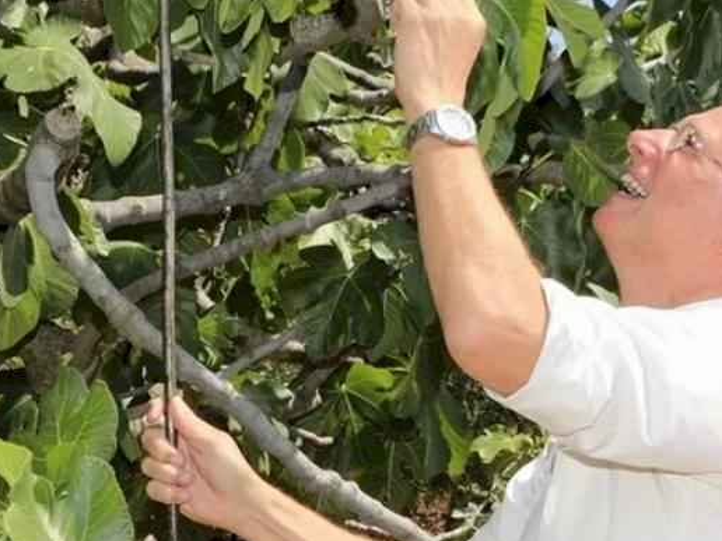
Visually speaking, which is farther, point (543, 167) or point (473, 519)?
point (473, 519)

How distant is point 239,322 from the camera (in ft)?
12.5

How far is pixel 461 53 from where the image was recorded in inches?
78.0

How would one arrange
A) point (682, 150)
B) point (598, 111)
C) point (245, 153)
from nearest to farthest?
point (682, 150), point (598, 111), point (245, 153)

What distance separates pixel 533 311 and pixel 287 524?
0.79 m

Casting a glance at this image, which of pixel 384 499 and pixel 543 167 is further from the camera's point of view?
pixel 384 499

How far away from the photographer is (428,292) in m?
3.14

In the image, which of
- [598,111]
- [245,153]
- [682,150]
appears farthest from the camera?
[245,153]

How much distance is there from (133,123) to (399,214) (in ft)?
3.05

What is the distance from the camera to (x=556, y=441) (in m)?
1.90

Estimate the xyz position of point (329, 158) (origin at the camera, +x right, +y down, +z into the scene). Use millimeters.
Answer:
(-68, -242, 4042)

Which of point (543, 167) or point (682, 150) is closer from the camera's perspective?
point (682, 150)

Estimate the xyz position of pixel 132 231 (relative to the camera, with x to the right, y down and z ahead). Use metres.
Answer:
(-0.42, -0.07, 3.42)

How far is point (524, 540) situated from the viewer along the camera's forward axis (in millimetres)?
2179

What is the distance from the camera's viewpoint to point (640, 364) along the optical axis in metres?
1.78

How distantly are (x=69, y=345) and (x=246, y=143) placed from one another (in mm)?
746

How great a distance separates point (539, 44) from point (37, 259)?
0.89 meters

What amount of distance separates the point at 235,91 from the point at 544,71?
32.8 inches

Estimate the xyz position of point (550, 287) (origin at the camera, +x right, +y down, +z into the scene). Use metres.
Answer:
(0.18, 0.02, 1.79)

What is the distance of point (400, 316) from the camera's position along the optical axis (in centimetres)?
339

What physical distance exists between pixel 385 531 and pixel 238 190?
0.74 meters

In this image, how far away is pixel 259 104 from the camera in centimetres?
377

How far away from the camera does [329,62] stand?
3.49 meters
